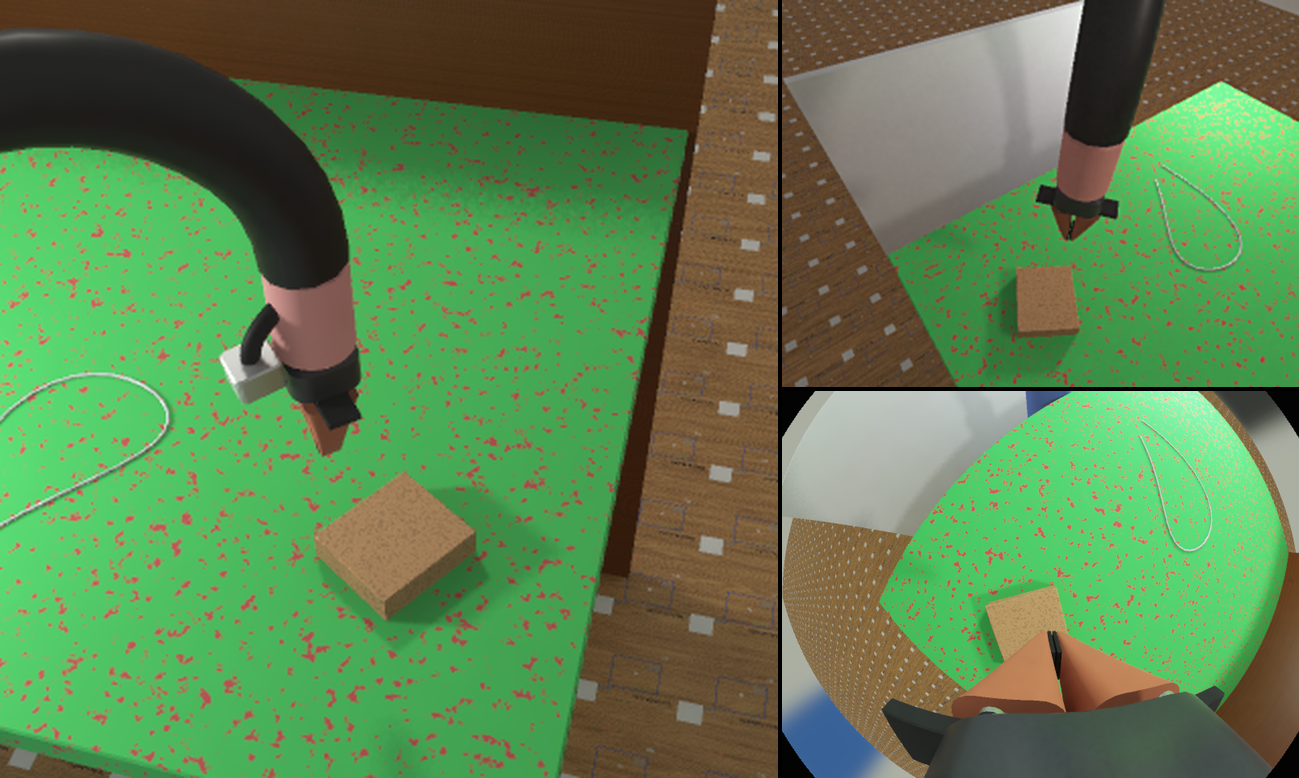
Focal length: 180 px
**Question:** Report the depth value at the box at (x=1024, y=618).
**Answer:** 21.5 centimeters

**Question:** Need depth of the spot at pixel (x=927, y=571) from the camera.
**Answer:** 23.5 centimeters

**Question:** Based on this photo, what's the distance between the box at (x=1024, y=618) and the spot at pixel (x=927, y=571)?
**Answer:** 16.0 centimeters

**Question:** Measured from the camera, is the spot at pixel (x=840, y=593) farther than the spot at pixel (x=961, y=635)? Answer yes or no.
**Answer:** Yes

